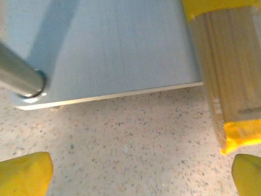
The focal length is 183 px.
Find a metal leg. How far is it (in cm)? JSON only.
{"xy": [12, 73], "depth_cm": 12.1}
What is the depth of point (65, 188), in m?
0.205
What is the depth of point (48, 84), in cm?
16.5
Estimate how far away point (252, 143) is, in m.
0.150
